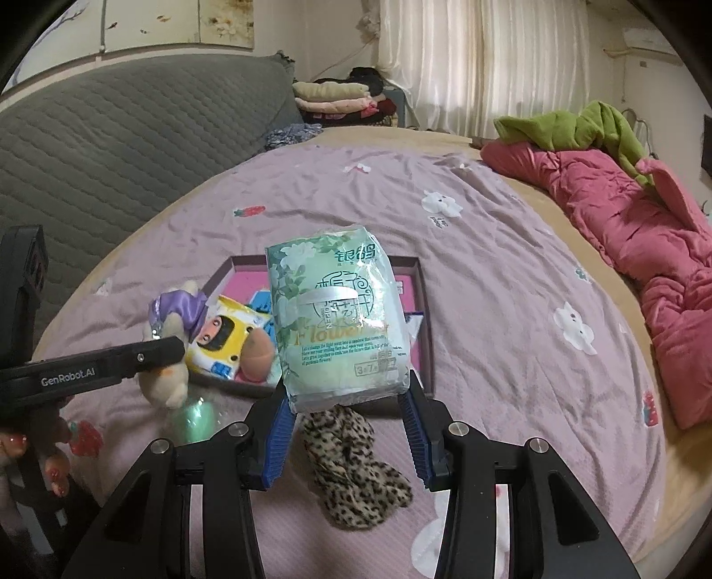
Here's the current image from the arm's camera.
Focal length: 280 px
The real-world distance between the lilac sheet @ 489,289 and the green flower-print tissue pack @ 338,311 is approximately 325 mm.
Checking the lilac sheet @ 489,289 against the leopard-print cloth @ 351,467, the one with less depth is the leopard-print cloth.
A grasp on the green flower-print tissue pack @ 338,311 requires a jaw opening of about 51 mm.
